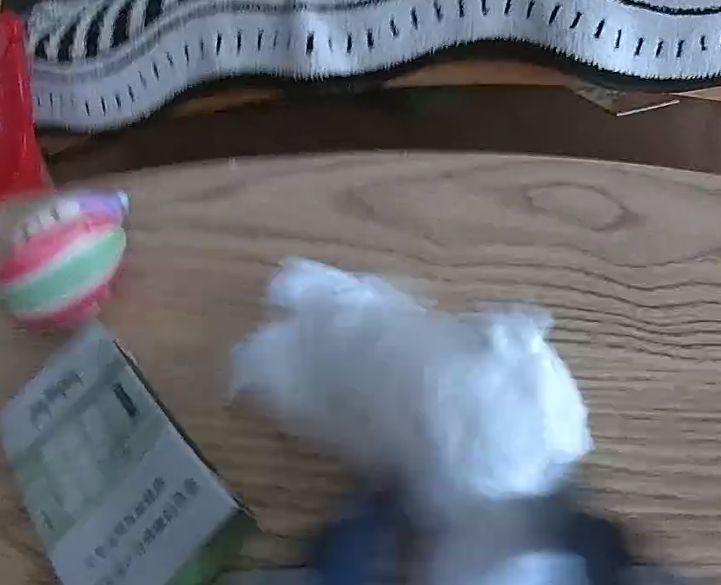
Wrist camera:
> Looking at this photo, is the point at (509,367) or the point at (241,187) farther from where the picture was taken?
point at (241,187)
> Guess how far the point at (236,513) is from the lens. Answer in meters.
0.115
> So how far is the point at (241,187) from the point at (236,513), in meters?
0.163
